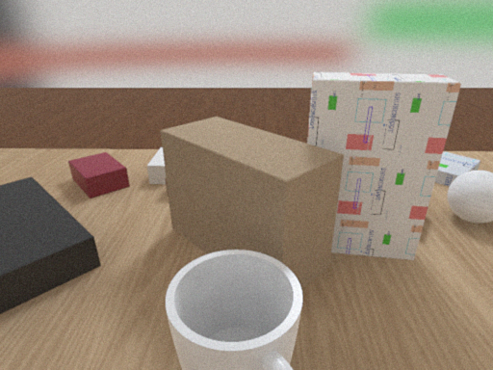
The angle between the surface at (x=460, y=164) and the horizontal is 0 deg.
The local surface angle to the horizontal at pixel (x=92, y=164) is 0 deg.
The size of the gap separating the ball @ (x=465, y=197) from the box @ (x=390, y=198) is 67 mm.
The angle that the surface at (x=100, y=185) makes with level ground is 90 deg.
